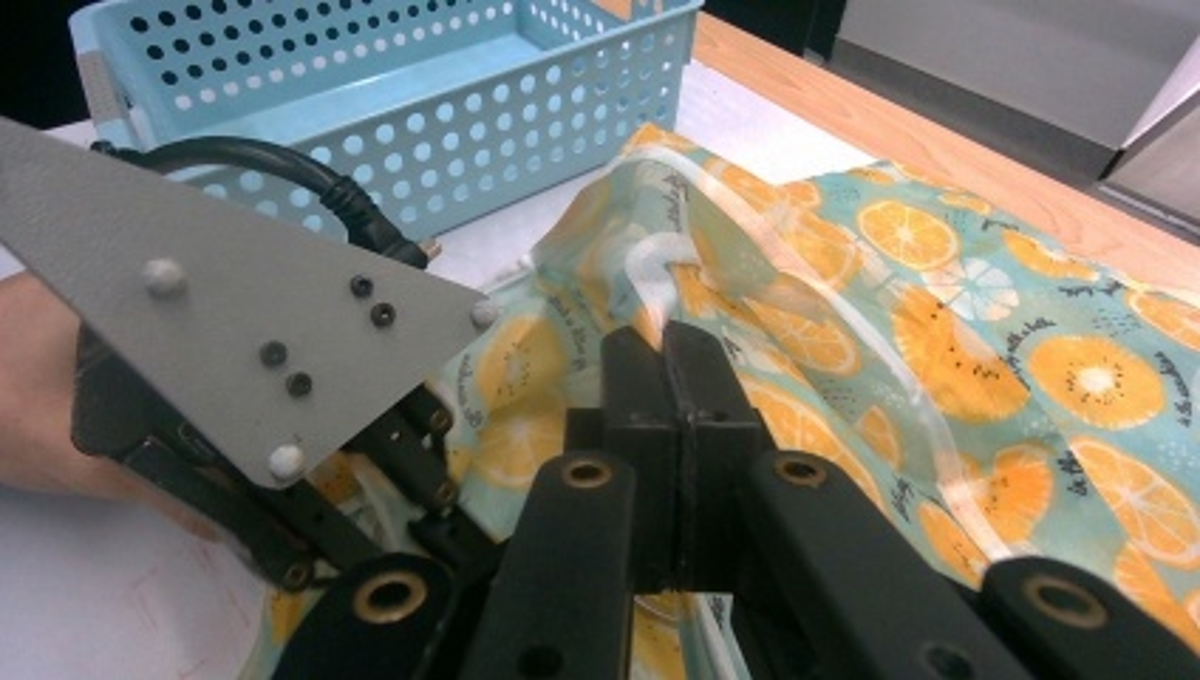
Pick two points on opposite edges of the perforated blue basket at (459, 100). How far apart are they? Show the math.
Actual size ~ 29.0 cm
Edge pixels: (94, 119), (672, 119)
Apparent size = 672 - 94 = 578 px
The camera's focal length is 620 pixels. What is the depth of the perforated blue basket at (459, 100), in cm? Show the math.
Depth = focal length * actual size / apparent size = 620 * 29.0 / 578 = 31.1 cm
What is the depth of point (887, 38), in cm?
160.2
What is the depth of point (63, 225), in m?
0.087
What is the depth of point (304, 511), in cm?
15.6
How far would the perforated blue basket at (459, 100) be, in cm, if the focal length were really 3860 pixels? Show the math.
Depth = focal length * actual size / apparent size = 3860 * 29.0 / 578 = 193.7 cm
